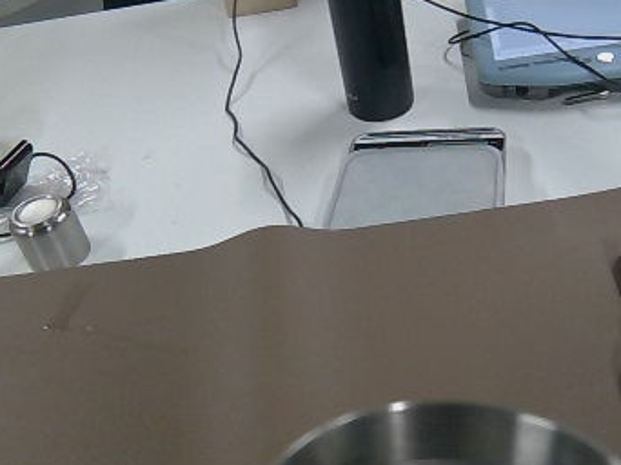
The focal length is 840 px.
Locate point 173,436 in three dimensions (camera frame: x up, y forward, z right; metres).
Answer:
(-0.113, 0.467, -0.076)

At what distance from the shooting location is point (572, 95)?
83.4 centimetres

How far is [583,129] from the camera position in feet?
2.604

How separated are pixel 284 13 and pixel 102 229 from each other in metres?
0.438

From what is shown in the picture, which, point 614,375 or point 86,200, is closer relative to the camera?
point 614,375

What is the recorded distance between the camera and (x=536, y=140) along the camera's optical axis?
2.608 ft

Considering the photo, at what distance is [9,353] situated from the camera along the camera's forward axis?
546mm

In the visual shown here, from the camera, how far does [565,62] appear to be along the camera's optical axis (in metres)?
0.832

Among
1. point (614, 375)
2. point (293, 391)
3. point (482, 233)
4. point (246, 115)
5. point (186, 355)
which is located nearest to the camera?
point (614, 375)

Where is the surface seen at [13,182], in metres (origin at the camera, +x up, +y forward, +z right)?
(0.048, 0.844, -0.288)

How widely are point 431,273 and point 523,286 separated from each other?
5.9 centimetres

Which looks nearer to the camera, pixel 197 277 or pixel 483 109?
pixel 197 277

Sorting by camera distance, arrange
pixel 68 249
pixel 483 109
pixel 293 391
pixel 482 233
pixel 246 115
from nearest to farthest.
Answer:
pixel 293 391 → pixel 482 233 → pixel 68 249 → pixel 483 109 → pixel 246 115

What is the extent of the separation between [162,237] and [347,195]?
0.182m

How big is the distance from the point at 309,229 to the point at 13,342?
0.205m

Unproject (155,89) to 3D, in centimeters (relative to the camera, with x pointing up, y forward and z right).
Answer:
(16.6, 101.3, -18.1)

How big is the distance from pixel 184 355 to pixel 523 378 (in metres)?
0.202

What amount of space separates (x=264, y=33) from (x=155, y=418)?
0.693 metres

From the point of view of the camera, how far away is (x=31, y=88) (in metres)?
1.074

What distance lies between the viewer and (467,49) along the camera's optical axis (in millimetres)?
950

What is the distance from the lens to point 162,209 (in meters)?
0.819

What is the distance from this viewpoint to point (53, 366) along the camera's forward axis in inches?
20.85

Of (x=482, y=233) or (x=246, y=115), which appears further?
(x=246, y=115)
